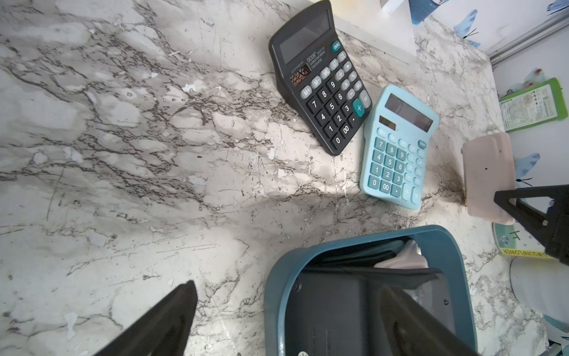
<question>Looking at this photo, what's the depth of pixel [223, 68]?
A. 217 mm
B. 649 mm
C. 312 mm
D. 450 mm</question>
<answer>A</answer>
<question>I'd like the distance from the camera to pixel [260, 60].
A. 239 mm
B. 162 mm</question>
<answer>A</answer>
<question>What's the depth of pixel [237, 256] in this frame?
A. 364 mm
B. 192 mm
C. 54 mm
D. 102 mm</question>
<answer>B</answer>
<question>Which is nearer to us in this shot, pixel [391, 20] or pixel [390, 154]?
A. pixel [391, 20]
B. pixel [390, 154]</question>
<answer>B</answer>
